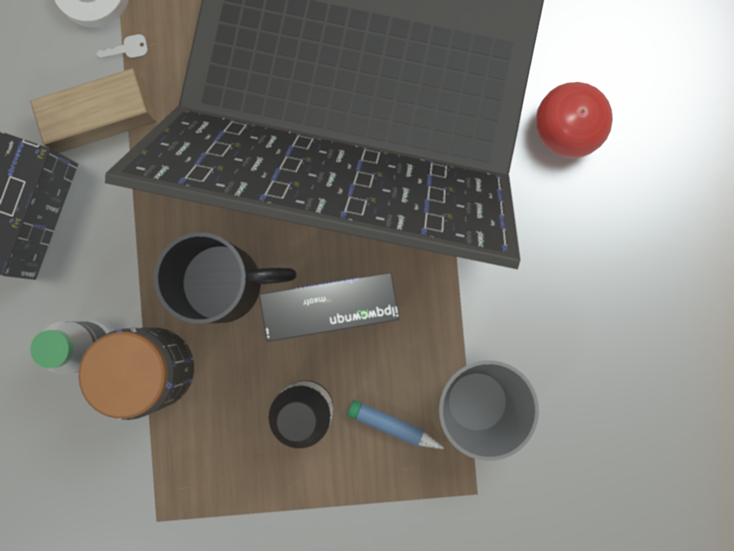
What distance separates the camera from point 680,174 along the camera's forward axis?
83.5 centimetres

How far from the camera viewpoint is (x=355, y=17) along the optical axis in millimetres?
827

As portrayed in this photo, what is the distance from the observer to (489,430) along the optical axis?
81.1 centimetres

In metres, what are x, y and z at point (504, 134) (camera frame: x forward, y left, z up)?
(0.824, -0.123, 0.126)

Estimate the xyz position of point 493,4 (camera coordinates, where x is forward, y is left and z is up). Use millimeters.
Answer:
(829, -114, 244)

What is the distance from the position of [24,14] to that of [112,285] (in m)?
0.261

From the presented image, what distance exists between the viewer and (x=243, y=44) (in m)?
0.826

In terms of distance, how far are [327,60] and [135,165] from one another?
22.8cm

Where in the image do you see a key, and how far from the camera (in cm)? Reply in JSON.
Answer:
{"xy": [128, 47], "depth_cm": 83.6}

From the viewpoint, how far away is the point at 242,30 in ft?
2.712

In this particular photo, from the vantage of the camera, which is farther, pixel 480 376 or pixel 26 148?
pixel 480 376

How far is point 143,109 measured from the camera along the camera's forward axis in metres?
0.793

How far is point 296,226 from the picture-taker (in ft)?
2.727

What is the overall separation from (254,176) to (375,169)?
114mm

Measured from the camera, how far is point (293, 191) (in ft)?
2.266

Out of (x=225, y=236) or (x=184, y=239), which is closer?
(x=184, y=239)

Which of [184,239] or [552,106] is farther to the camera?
[552,106]

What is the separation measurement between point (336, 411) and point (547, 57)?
37.4 centimetres

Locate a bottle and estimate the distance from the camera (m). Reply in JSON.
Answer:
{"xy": [65, 345], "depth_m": 0.719}
